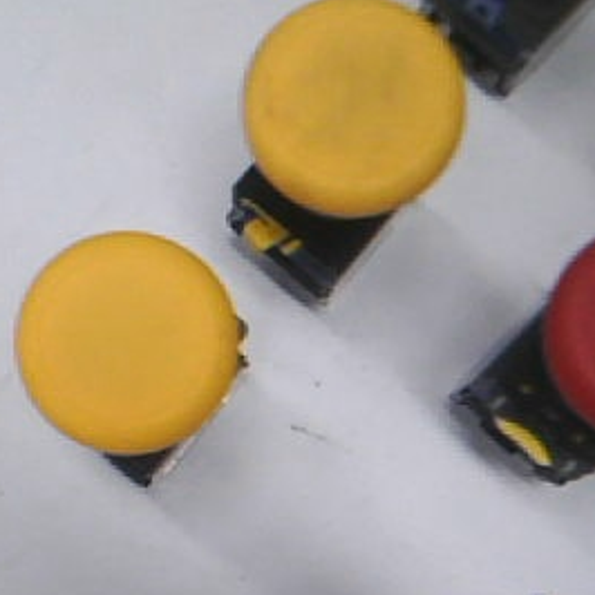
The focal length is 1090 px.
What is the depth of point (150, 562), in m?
0.253
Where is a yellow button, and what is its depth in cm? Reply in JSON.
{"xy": [356, 83], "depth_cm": 18.4}
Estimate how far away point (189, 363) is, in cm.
18.1
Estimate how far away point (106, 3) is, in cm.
26.5
